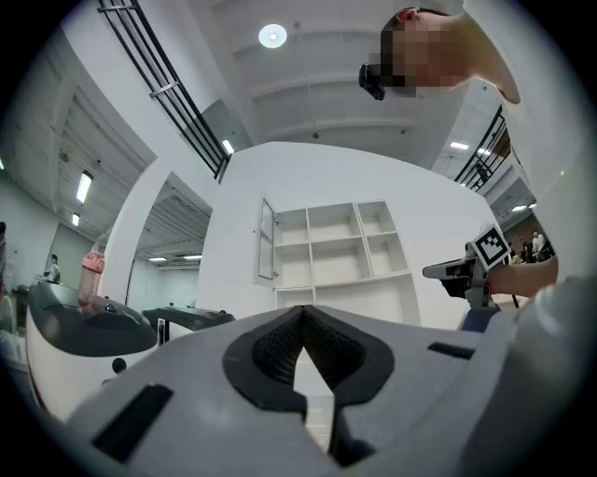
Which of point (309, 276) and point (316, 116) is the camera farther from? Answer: Point (316, 116)
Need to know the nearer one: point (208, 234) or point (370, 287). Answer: Point (370, 287)
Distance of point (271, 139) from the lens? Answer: 4.26 meters
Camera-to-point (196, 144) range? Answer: 1.74 meters
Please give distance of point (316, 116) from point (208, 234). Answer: 4.63 meters
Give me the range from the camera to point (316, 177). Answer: 1.69 meters
